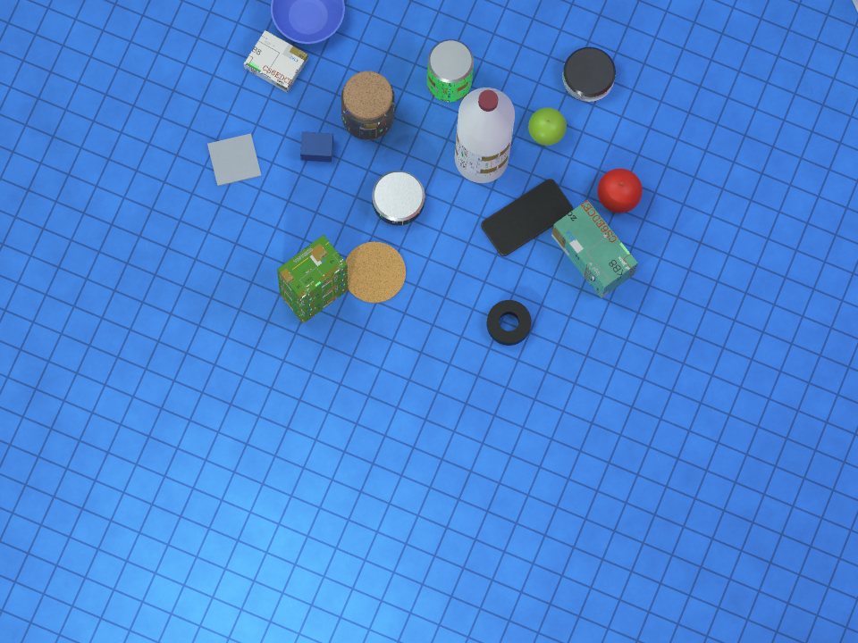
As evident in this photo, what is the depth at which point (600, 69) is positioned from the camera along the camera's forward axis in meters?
5.35

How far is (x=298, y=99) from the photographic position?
5.37 meters

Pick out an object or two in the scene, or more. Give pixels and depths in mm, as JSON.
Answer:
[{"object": "jar", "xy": [367, 105], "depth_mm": 5243}, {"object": "phone", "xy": [526, 217], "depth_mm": 5316}]

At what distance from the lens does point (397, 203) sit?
529.1 centimetres

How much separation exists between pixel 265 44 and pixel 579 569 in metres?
0.99

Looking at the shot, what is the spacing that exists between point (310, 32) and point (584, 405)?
0.76 m

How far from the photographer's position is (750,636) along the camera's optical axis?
517.0 centimetres

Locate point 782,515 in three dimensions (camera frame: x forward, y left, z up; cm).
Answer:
(521.6, -55.9, -30.7)

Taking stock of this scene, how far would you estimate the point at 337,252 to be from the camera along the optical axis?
5.13 metres

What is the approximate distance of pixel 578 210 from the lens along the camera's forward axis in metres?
5.25

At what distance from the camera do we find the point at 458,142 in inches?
205.05

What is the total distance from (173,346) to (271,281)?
7.38 inches

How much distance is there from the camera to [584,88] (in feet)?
17.52

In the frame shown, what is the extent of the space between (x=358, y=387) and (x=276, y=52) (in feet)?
1.86

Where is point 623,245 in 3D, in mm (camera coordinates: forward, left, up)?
(5240, -309, 121)
